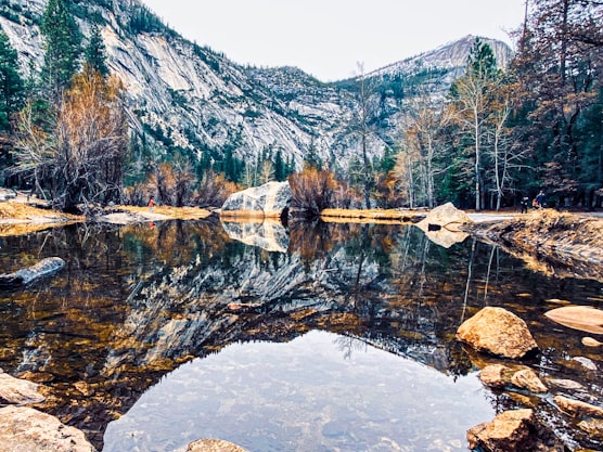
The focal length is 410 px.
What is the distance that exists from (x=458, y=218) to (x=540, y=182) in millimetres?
9157

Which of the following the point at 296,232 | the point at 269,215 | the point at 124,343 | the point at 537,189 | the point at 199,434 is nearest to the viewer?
the point at 199,434

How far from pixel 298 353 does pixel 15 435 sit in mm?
4589

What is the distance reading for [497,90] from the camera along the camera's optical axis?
40.7 m

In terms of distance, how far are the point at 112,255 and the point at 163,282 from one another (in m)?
4.92

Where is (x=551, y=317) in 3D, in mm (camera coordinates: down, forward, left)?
(1824, 9195, -4621)

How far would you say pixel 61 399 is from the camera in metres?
4.23

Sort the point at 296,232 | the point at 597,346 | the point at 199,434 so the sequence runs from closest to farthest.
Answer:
the point at 199,434, the point at 597,346, the point at 296,232

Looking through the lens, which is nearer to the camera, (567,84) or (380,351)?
(380,351)

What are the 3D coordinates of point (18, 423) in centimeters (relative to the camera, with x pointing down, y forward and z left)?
(167, 296, 238)

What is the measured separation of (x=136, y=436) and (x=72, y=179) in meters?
30.0

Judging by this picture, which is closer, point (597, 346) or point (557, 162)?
point (597, 346)

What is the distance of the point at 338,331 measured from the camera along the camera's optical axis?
8162 millimetres

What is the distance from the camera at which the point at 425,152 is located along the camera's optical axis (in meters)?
48.6

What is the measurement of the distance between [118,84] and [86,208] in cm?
1226

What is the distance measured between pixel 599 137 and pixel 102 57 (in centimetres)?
5291

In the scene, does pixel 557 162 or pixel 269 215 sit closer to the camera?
pixel 557 162

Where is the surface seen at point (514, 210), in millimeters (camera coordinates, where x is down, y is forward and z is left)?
(-1074, 40862, -17474)

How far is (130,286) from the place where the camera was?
393 inches

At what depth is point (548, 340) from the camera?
782 centimetres

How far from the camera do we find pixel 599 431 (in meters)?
4.81

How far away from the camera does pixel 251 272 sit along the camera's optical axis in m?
13.8

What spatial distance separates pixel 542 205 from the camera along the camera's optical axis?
37.8 meters
